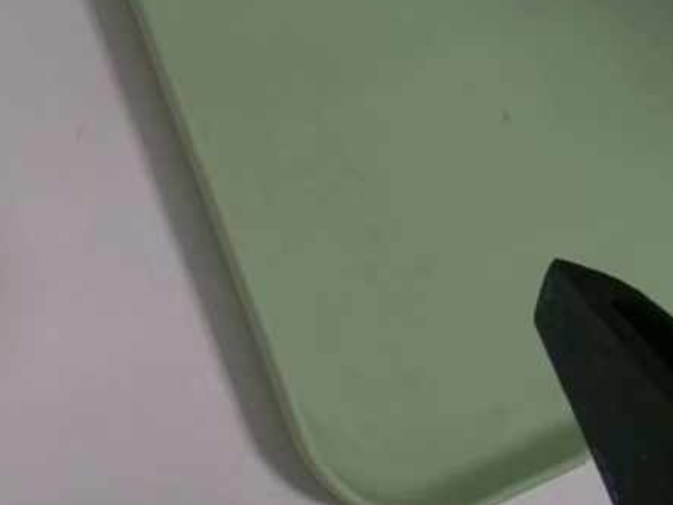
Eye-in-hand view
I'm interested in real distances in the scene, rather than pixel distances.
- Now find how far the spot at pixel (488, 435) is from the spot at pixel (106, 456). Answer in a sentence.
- Between the spot at pixel (106, 456) and the spot at pixel (488, 435), the distance is 98 mm.
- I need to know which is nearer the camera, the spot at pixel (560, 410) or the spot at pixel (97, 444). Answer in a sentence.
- The spot at pixel (560, 410) and the spot at pixel (97, 444) differ in depth, and the closer of them is the spot at pixel (97, 444).
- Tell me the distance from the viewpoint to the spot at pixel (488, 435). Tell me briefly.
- The spot at pixel (488, 435) sits 264 mm from the camera.
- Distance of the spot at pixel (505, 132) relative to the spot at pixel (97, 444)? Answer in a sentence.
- The direct distance between the spot at pixel (97, 444) and the spot at pixel (505, 132) works out to 133 mm.
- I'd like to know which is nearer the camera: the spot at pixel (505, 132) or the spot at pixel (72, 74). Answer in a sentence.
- In this photo, of the spot at pixel (505, 132) and the spot at pixel (72, 74), the one closer to the camera is the spot at pixel (72, 74).
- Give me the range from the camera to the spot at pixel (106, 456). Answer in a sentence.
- Looking through the camera, the spot at pixel (106, 456) is about 226 mm away.
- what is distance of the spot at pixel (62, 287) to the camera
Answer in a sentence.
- Seen from the camera, the spot at pixel (62, 287) lies at a depth of 227 mm.
